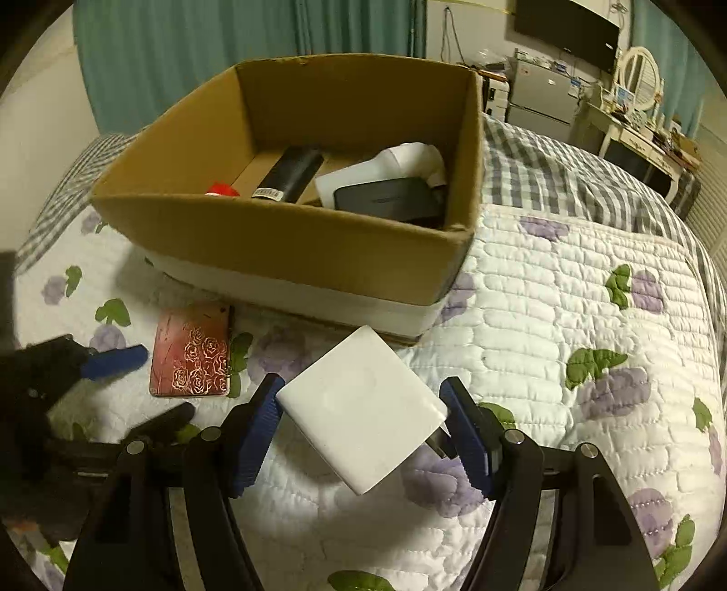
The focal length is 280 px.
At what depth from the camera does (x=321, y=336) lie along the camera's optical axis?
0.557 ft

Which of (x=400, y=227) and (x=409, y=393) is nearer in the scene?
(x=400, y=227)

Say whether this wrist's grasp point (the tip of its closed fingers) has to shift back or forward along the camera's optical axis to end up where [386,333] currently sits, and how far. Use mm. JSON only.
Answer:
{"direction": "forward", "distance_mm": 21}

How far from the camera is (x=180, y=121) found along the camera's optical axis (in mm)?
153

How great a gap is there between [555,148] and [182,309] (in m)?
0.496

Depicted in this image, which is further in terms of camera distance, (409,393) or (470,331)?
(470,331)

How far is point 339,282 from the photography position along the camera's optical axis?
0.358ft

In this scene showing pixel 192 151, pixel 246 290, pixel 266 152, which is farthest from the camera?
pixel 266 152

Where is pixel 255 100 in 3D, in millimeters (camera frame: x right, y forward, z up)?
(-107, 208, 203)

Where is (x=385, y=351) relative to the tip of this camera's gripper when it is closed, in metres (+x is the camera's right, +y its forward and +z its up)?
(0.007, -0.025, 0.019)

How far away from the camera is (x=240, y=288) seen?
144mm

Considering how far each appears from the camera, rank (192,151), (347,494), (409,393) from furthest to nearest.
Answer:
(192,151) → (347,494) → (409,393)

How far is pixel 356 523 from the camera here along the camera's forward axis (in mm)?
109

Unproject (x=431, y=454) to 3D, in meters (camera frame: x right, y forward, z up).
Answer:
(0.035, 0.125, -0.076)

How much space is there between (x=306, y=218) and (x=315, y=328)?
10.2 cm

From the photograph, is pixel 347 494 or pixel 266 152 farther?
pixel 266 152

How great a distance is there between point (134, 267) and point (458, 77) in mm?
328

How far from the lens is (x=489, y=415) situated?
83 millimetres

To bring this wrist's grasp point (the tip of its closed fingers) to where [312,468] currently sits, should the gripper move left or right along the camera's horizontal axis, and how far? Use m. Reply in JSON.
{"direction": "left", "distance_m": 0.027}

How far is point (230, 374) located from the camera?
159 mm

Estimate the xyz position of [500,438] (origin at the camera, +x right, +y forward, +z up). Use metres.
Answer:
(0.042, 0.071, -0.040)

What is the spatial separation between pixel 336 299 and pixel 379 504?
104 mm

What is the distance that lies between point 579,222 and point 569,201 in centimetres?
2.2

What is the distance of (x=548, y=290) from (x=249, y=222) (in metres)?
0.190

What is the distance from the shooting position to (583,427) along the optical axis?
4.14 inches

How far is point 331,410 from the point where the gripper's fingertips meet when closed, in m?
0.038

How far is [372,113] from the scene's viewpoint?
20.6cm
